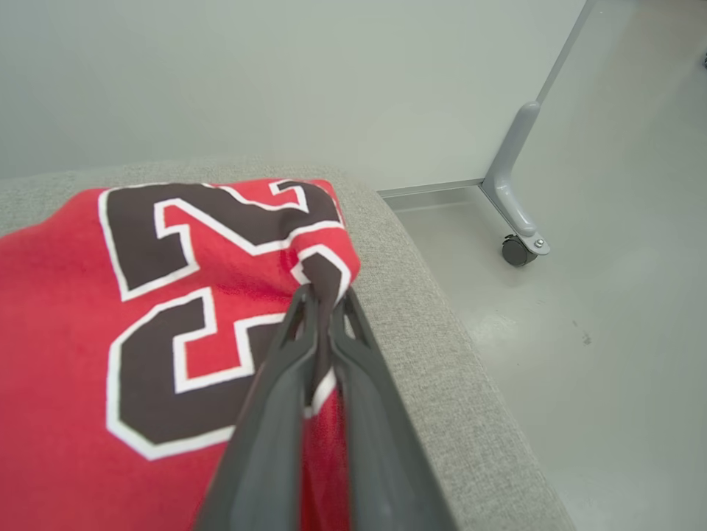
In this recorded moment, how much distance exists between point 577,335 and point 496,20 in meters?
0.501

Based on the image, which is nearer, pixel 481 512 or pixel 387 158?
pixel 481 512

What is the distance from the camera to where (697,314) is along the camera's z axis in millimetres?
710

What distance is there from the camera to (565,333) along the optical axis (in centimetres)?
62.8

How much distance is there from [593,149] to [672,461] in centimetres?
80.3

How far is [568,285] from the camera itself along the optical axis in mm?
702

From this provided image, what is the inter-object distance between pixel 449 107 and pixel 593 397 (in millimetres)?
502

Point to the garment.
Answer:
[24, 346]

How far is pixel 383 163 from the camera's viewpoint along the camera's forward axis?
686 millimetres

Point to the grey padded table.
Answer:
[428, 354]

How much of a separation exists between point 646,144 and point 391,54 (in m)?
0.962

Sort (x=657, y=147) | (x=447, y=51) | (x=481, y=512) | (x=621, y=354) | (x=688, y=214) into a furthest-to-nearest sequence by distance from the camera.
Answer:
(x=657, y=147), (x=688, y=214), (x=621, y=354), (x=447, y=51), (x=481, y=512)

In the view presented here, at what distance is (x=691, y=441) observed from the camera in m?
0.533

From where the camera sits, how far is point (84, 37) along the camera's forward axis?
367 millimetres

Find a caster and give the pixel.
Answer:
[517, 247]

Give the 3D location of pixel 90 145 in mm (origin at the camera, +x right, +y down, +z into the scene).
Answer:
(-358, -165, 455)

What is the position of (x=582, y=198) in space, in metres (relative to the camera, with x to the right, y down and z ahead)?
(0.527, -0.155, 0.889)

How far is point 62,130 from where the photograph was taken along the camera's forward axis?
42.7cm

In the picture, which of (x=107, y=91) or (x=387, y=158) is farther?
(x=387, y=158)

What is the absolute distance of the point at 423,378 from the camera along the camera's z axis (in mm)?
182
